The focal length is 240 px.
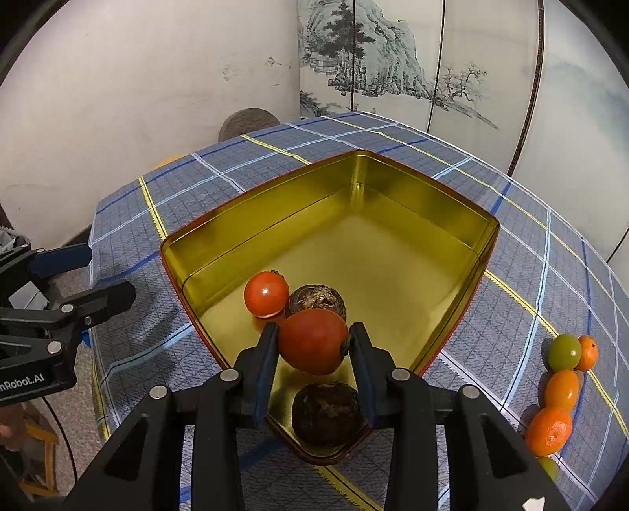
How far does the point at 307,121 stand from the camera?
48.3 centimetres

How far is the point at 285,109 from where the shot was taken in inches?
58.41

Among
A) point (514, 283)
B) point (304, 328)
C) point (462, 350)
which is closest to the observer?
point (304, 328)

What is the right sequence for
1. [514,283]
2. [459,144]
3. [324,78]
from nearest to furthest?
[514,283]
[459,144]
[324,78]

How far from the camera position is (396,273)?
194mm

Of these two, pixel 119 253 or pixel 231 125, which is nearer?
pixel 119 253

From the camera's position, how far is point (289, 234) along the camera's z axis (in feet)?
0.734

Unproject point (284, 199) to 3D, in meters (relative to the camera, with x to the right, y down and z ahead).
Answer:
(-0.026, -0.063, 0.221)

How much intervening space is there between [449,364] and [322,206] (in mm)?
192

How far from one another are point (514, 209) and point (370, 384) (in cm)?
38.4

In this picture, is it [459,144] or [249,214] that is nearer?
[249,214]

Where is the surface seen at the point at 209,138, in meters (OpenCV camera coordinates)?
(-0.669, -0.837, 1.321)

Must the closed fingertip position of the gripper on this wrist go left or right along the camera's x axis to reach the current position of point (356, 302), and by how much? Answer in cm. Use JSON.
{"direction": "right", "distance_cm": 3.2}

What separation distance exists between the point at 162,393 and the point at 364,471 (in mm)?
117

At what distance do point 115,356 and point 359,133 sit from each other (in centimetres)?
52.2

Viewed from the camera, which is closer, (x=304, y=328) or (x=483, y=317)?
(x=304, y=328)

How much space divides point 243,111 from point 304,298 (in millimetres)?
1589

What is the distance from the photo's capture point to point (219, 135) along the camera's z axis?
4.398 feet

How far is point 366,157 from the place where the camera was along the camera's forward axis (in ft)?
0.817

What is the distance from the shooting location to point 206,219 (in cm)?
17.1

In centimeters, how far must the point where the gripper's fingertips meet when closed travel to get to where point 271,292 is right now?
4.1

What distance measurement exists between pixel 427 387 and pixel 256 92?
5.797 feet

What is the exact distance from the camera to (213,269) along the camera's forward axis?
7.73 inches

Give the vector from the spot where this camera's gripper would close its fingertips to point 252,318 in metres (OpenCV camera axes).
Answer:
(-0.044, 0.000, 0.039)

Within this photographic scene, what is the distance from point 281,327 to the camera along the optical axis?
0.111 metres

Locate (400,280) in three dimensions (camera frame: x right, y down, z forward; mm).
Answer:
(73, 11, 189)

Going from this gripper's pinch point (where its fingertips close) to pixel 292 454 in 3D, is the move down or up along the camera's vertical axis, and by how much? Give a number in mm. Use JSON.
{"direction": "down", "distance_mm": 71}
